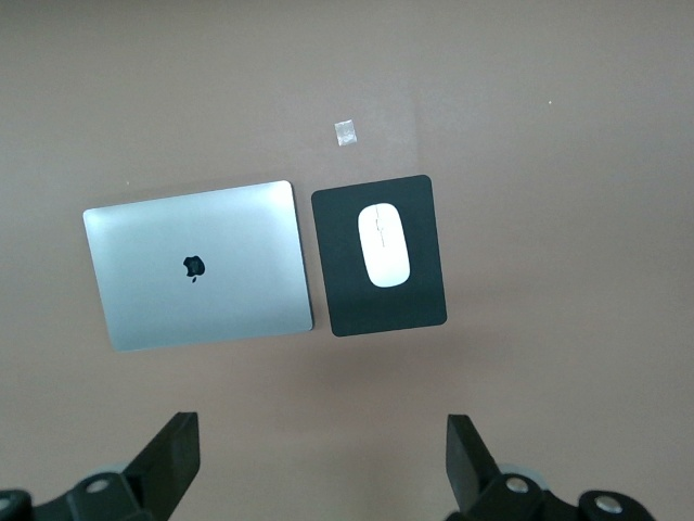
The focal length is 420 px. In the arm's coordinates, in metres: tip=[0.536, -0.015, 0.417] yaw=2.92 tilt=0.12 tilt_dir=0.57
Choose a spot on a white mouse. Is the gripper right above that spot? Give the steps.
White mouse: pixel (384, 249)
Spot straight below the gripper: (369, 256)
Gap right in the image: about 0.020 m
Gap up in the image: about 0.010 m
Image right, in the arm's axes = (cos(yaw), sin(yaw)) = (cos(2.92), sin(2.92)) = (-0.976, 0.220)
Image up, in the arm's axes = (-sin(yaw), cos(yaw)) = (-0.220, -0.976)
Move = gap right * image right + gap up * image up = 0.020 * (-0.976, 0.220) + 0.010 * (-0.220, -0.976) = (-0.022, -0.005) m
Goal = tip + move = (0.536, -0.015) + (-0.022, -0.005) = (0.514, -0.020) m
Distance to move = sqrt((-0.022)^2 + (-0.005)^2) = 0.023 m
Lined up (within 0.02 m)? 0.023 >= 0.02, so no
